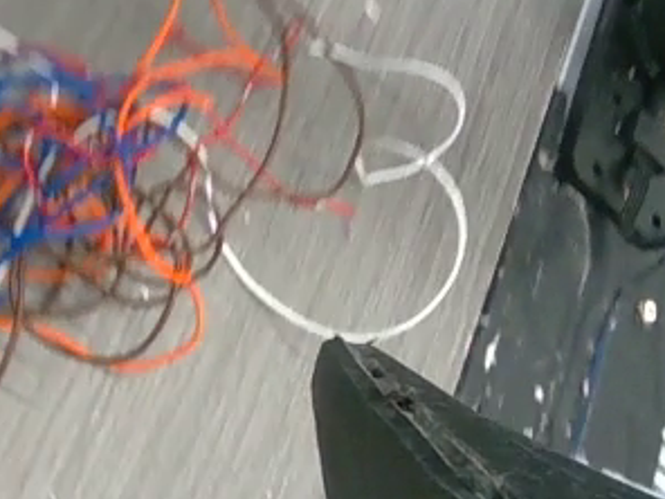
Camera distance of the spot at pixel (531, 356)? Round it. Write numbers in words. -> Forty-one centimetres.
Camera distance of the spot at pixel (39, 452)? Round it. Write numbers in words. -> Twenty-seven centimetres.
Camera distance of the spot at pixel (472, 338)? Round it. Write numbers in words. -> Thirty-nine centimetres.
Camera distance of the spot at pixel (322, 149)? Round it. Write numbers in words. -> Thirty-seven centimetres.
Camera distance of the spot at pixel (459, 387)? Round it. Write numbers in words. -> Thirty-eight centimetres.
